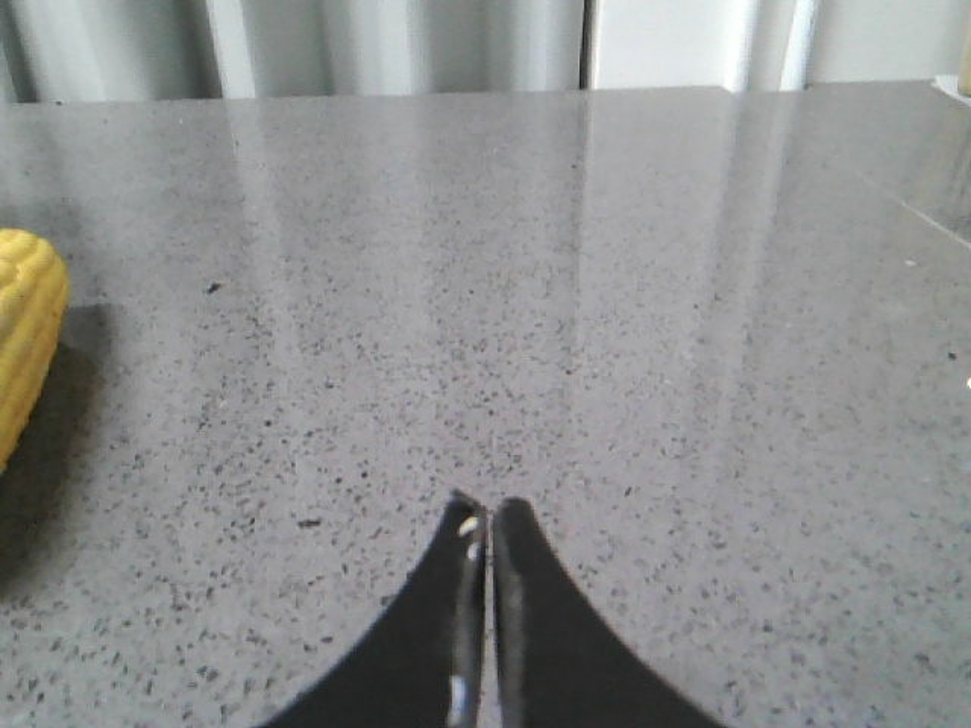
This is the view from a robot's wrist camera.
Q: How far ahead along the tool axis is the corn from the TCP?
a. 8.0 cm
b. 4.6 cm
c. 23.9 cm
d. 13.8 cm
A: d.
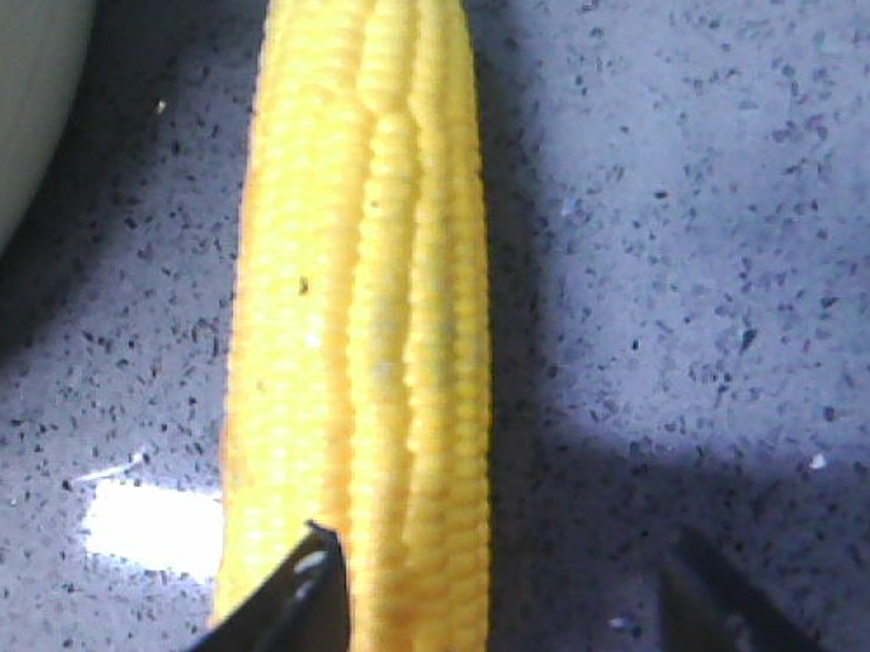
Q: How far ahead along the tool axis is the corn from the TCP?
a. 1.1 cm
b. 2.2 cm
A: b.
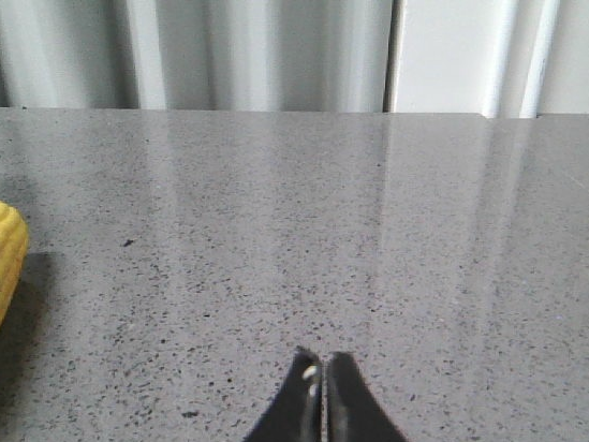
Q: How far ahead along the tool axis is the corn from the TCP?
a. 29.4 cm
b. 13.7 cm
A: b.
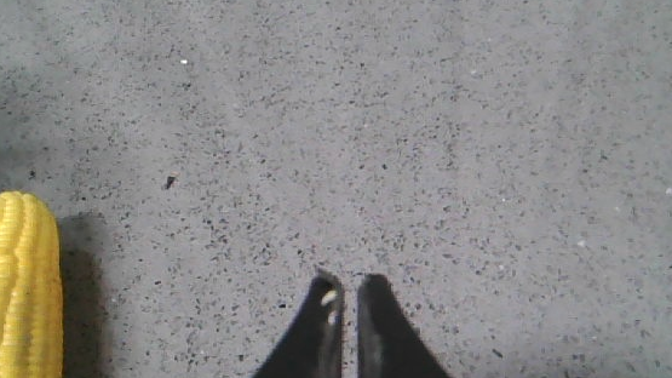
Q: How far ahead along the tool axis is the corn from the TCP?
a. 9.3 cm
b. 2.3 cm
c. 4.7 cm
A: a.
